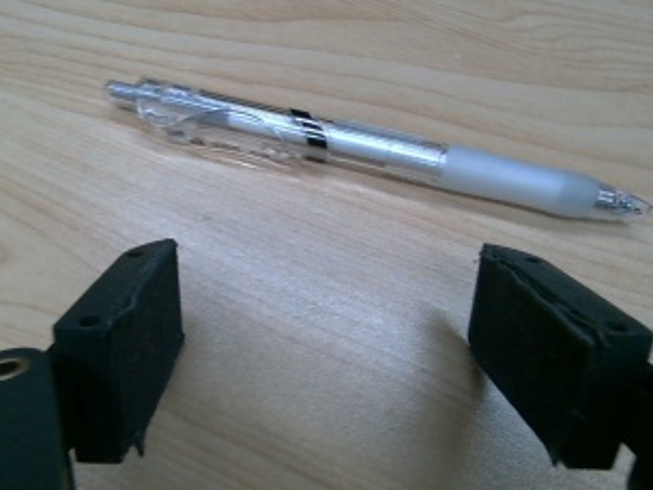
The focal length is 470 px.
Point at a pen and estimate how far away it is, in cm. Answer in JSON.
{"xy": [202, 119], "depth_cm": 12.4}
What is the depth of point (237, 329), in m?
0.105
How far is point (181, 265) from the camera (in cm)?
11.3
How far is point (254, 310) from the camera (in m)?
0.108
